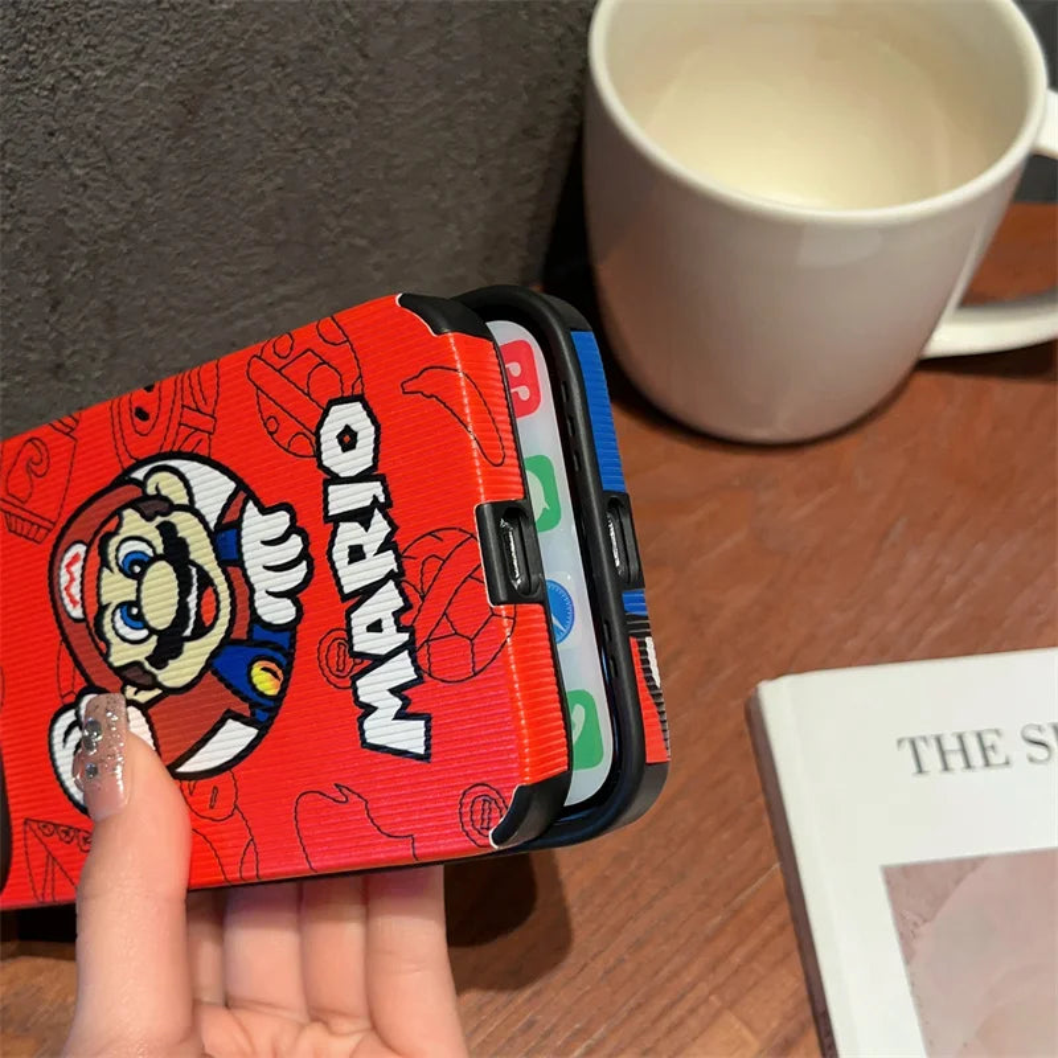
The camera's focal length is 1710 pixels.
Seen from the camera, the point at (x=154, y=218) lies at a depth of 28.3 centimetres.
Looking through the camera, the phone screen at (x=560, y=558) is about 24.2 centimetres away.
Checking the point at (x=560, y=203) against the point at (x=360, y=796), the one with less depth is the point at (x=360, y=796).
